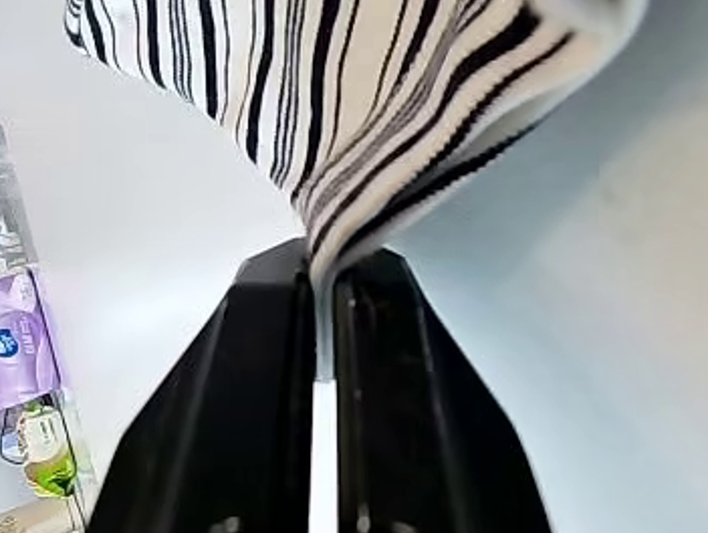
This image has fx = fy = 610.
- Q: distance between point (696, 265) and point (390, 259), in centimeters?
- Approximately 3.7 centimeters.
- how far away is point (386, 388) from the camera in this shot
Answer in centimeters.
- Close to 6.5 centimeters.
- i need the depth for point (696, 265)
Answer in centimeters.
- Roughly 7.4 centimeters from the viewpoint.
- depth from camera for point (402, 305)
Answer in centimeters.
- It's about 7.5 centimeters away.
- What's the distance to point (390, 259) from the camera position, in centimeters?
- 8.3 centimeters, roughly.
